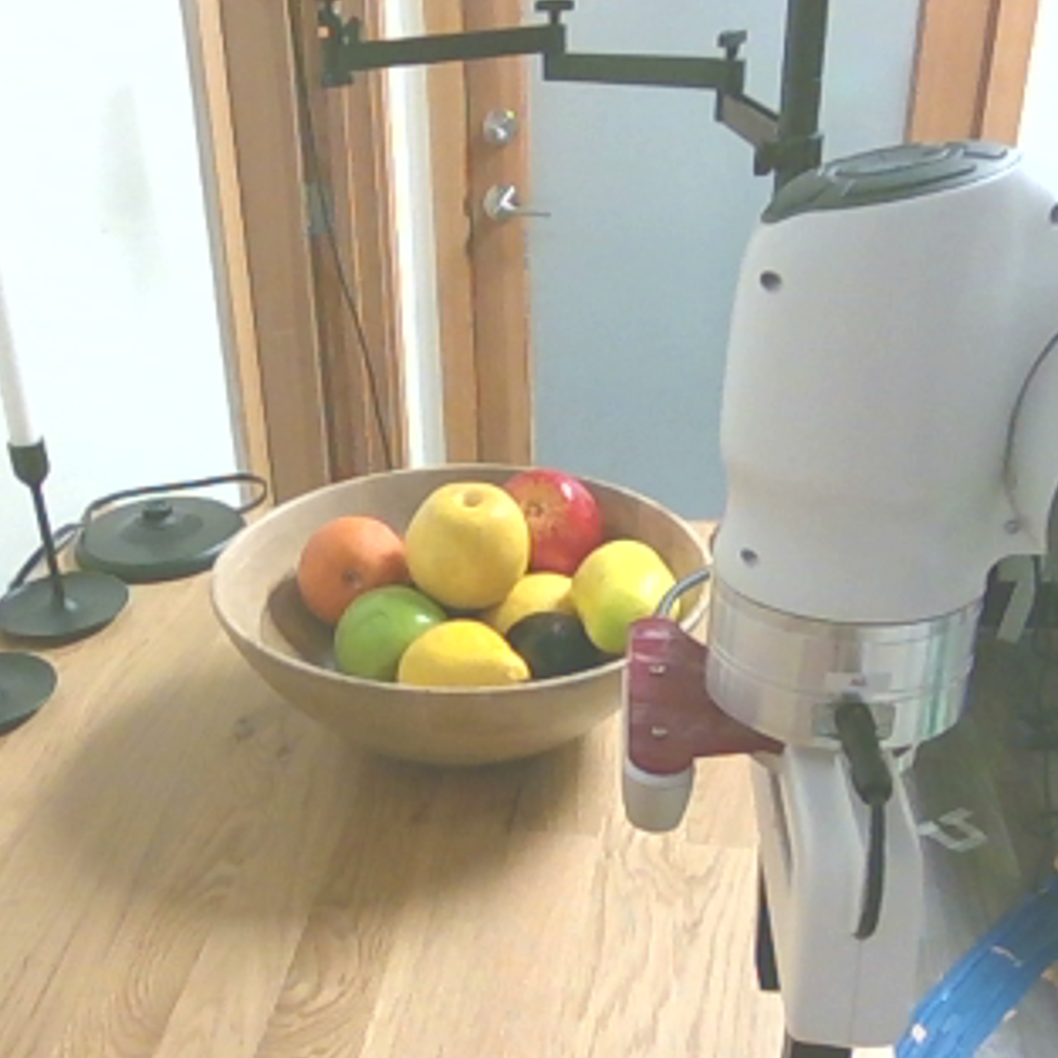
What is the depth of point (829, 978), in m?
0.401
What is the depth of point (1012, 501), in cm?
41.2
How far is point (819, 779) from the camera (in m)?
0.418
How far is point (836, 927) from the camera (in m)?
0.395
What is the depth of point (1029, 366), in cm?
39.0
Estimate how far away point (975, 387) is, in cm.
37.7
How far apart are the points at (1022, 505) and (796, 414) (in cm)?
7.7
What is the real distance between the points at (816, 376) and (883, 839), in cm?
13.3
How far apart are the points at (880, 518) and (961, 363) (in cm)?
4.9
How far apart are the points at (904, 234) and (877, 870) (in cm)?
17.6
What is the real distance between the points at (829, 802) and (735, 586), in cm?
7.5
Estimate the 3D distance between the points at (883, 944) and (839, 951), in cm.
1.3
